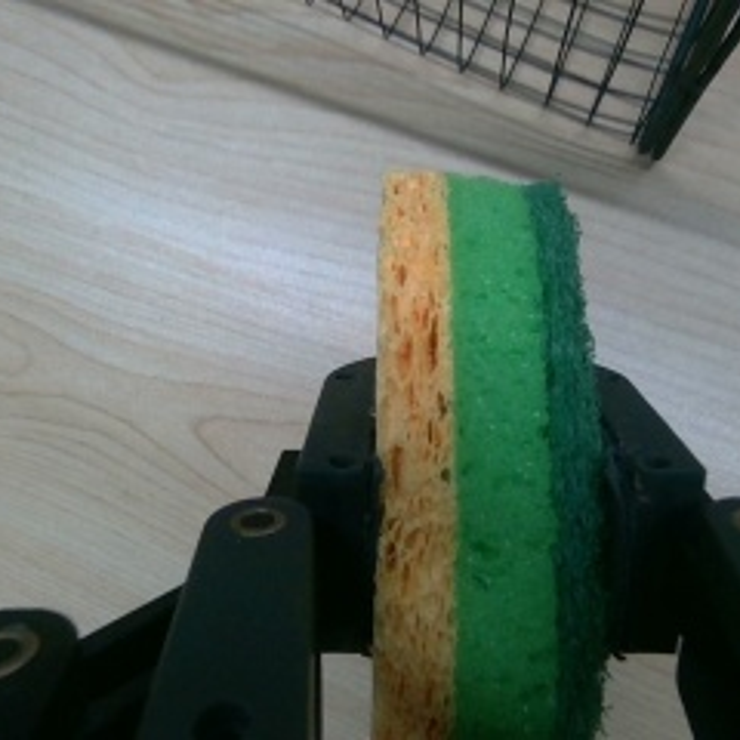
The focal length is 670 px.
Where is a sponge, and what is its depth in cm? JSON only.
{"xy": [491, 599], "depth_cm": 7.1}
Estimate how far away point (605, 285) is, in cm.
18.4
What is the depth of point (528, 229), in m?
0.087
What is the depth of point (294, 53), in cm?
20.2
